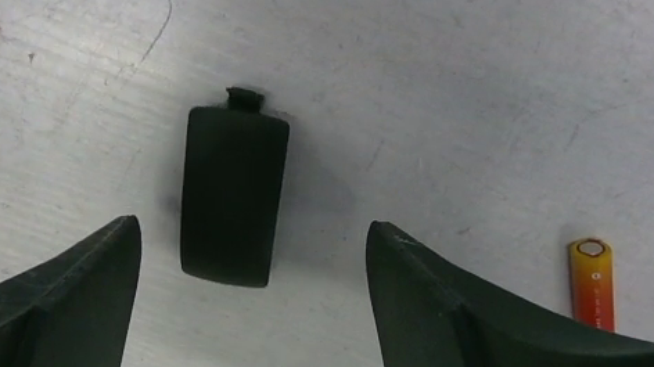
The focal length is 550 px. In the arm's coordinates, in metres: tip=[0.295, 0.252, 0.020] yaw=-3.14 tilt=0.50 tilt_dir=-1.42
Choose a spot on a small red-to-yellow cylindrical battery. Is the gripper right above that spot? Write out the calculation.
Small red-to-yellow cylindrical battery: pixel (589, 254)
Where the gripper would land: (251, 226)
Offset right in the picture ≈ 0.095 m
Offset up in the picture ≈ -0.007 m
Picture right, in the arm's axes = (cos(yaw), sin(yaw)) = (cos(-3.14), sin(-3.14)) = (-1.000, -0.002)
Picture up, in the arm's axes = (-sin(yaw), cos(yaw)) = (0.002, -1.000)
Move = offset right × picture right + offset up × picture up = 0.095 × (-1.000, -0.002) + (-0.007) × (0.002, -1.000) = (-0.095, 0.007) m
Target = tip + move = (0.295, 0.252) + (-0.095, 0.007) = (0.200, 0.259) m
Distance to move = √((-0.095)² + 0.007²) = 0.095 m
Lined up (within 0.02 m)? 0.095 ≥ 0.02, so no
